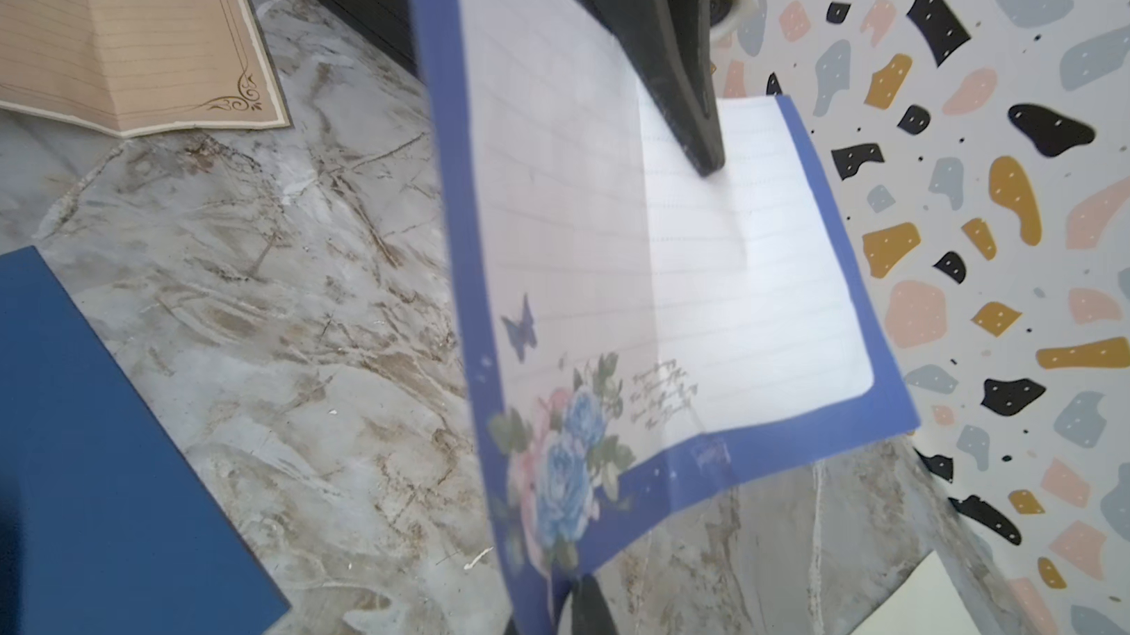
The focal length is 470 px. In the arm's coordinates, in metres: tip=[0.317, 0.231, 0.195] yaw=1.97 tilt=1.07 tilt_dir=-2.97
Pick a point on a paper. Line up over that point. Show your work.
Paper: pixel (117, 60)
Where the gripper would land: (566, 600)
Error right in the picture: about -0.249 m
Error up in the picture: about 0.290 m
Picture right, in the arm's axes = (cos(yaw), sin(yaw)) = (cos(1.97), sin(1.97)) = (-0.389, 0.921)
Picture up, in the arm's axes = (-sin(yaw), cos(yaw)) = (-0.921, -0.389)
Move = error right * picture right + error up * picture up = -0.249 * (-0.389, 0.921) + 0.290 * (-0.921, -0.389) = (-0.170, -0.342) m
Target = tip + move = (0.317, 0.231) + (-0.170, -0.342) = (0.147, -0.111) m
Length of the move = sqrt((-0.170)^2 + (-0.342)^2) = 0.382 m
Lined up before moving (within 0.02 m)? 0.382 >= 0.02, so no
